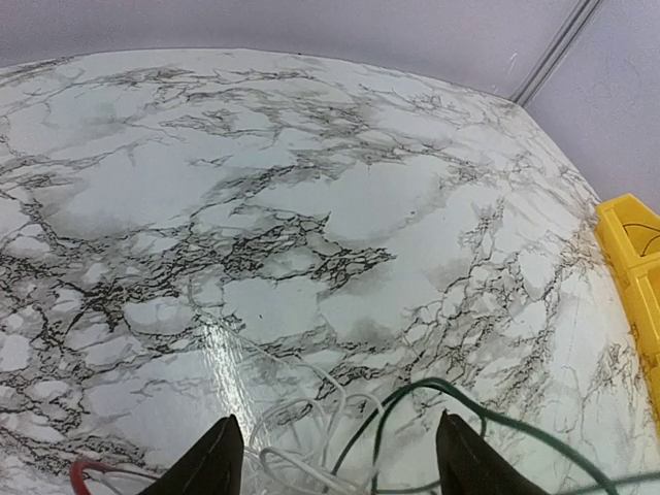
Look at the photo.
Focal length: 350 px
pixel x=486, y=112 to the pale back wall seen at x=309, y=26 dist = 32.0 centimetres
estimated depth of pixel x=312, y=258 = 22.8 centimetres
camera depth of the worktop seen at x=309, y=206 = 25.3 centimetres
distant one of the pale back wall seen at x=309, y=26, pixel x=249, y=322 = the pale back wall seen at x=309, y=26
